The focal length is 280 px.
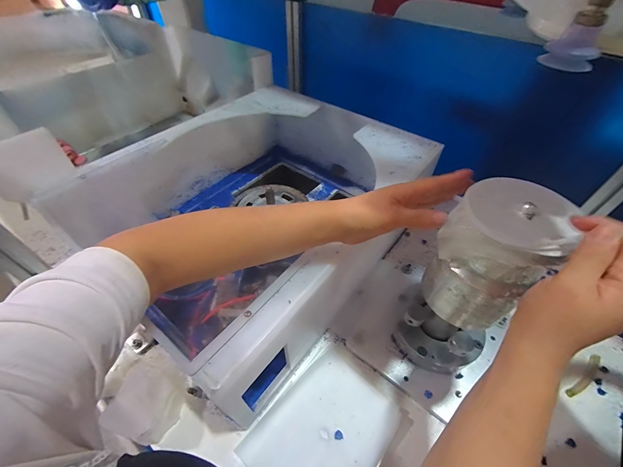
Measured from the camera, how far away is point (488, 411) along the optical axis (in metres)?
0.242

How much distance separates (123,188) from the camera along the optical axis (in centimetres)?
53.9

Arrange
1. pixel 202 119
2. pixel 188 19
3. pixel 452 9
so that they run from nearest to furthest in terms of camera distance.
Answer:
pixel 202 119 → pixel 452 9 → pixel 188 19

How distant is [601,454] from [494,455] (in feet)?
1.026

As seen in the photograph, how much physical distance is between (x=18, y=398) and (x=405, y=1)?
0.942m

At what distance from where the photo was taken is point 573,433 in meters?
0.398

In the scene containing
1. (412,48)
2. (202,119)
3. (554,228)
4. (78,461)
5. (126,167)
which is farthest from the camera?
(412,48)

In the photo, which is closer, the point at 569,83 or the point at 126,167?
the point at 126,167

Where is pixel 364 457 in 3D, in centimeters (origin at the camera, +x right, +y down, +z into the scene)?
(7.1, 30.0, 37.6)

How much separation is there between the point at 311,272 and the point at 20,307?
25.5 cm

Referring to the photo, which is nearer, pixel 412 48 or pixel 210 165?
pixel 210 165

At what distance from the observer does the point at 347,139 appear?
0.696m

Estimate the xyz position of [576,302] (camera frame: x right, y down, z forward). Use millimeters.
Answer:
(196, 51, 208)

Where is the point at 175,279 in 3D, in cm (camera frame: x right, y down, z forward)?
(-13.6, 4.6, 28.2)

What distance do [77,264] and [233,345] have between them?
6.13 inches

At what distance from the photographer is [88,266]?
231mm

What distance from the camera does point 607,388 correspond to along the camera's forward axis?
0.441 m

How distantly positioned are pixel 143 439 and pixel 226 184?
54.5 cm

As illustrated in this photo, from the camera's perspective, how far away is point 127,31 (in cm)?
99.9

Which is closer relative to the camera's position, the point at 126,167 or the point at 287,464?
the point at 287,464

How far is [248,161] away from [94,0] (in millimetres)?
414

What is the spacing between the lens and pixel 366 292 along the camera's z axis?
1.753 ft

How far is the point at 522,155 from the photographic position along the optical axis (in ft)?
2.433
